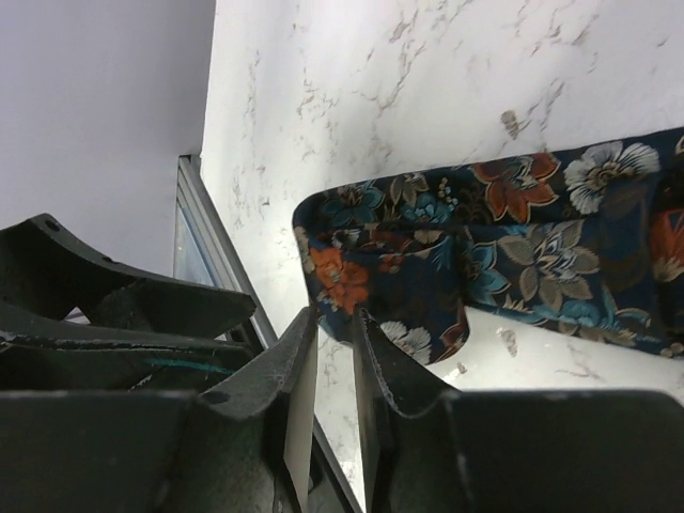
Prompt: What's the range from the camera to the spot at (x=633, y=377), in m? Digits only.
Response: 0.133

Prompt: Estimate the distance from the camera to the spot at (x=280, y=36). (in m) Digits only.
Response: 0.271

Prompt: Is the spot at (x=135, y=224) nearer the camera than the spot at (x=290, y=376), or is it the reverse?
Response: spot at (x=290, y=376)

